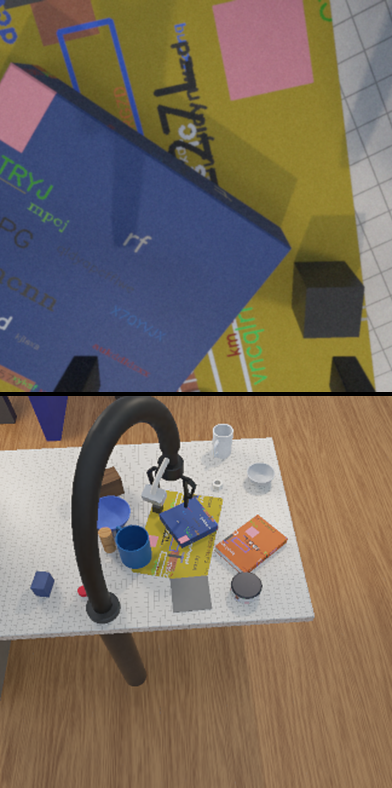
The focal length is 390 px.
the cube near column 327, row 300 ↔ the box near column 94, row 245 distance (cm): 10
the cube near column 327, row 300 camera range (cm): 17
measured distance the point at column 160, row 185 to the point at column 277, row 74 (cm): 7
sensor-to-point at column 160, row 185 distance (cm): 16
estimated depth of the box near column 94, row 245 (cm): 17
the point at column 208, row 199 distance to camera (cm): 16
